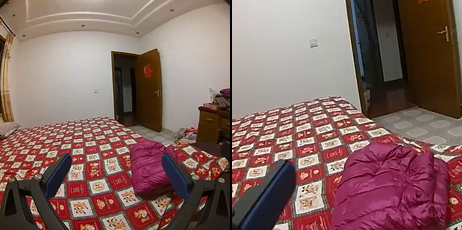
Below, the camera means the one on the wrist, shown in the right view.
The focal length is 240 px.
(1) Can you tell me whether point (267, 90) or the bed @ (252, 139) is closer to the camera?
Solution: The bed @ (252, 139).
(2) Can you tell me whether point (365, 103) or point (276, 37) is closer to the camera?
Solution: Point (276, 37).
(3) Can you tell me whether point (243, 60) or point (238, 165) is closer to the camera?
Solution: Point (238, 165).
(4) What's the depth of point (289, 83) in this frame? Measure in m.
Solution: Approx. 2.46 metres.
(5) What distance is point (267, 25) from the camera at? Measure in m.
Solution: Approx. 2.26 metres.
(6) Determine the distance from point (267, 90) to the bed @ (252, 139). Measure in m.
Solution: Approx. 1.37 metres.
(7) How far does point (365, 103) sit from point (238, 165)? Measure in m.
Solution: Approx. 2.12 metres.
